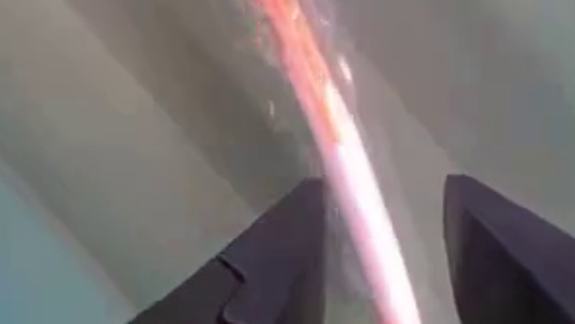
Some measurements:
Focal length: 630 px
Tell me the distance from the viewpoint to point <117, 288>. A rough figure will do. Answer: 144 millimeters.
What is the distance between the camera and point <426, 299>? A rough figure will do. Answer: 151 millimeters.
In this picture, how far from the camera is point <531, 78>? A rough figure will do. Answer: 147 millimeters.
Depth reading at point <515, 160>? A rough figure will do. Answer: 149 millimeters.
the depth at point <169, 227>? A rough figure will do. Answer: 144 millimeters.
What is the distance between the camera and point <373, 121>? A rough figure will do. Answer: 144 millimeters.
